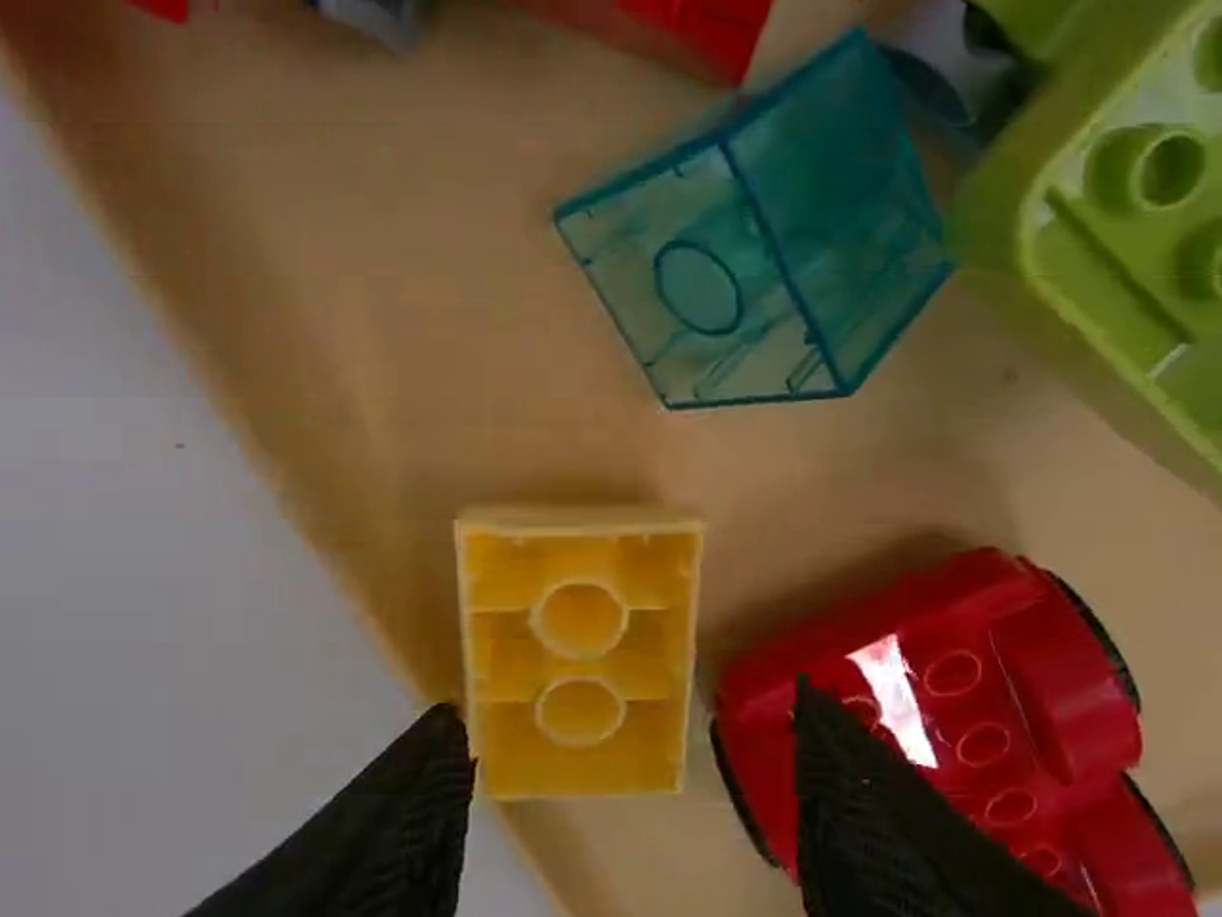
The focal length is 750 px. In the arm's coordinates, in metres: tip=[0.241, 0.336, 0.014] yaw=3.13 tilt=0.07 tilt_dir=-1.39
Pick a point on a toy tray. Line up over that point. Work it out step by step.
Toy tray: at (325, 205)
Spot straight below the gripper: (632, 661)
Offset right in the picture ≈ -0.043 m
Offset up in the picture ≈ 0.063 m
Picture right, in the arm's axes = (cos(yaw), sin(yaw)) = (cos(3.13), sin(3.13)) = (-1.000, 0.012)
Picture up, in the arm's axes = (-sin(yaw), cos(yaw)) = (-0.012, -1.000)
Move = offset right · picture right + offset up · picture up = -0.043 · (-1.000, 0.012) + 0.063 · (-0.012, -1.000) = (0.042, -0.064) m
New position = tip + move = (0.241, 0.336) + (0.042, -0.064) = (0.283, 0.272) m
Distance to move = √(0.042² + (-0.064)²) = 0.077 m
Lined up before the move (within 0.02 m)? 0.077 ≥ 0.02, so no
